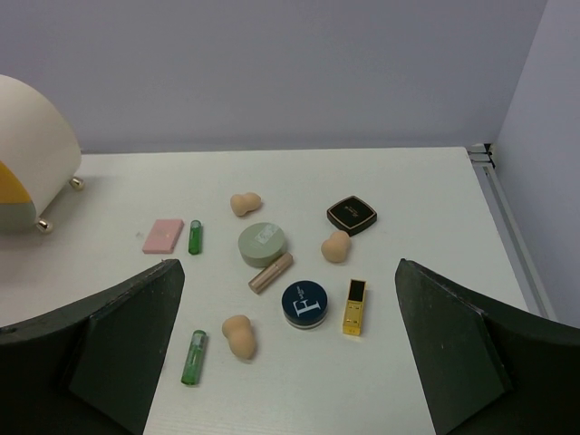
If fog creeps into the image from the bottom edge, which of the blue compact at (304,301) or the black compact at (351,215) is swallowed first?
the blue compact

After mirroring the image left-to-right, which would appear higher, the blue compact at (304,301) or the black compact at (351,215)?
the black compact

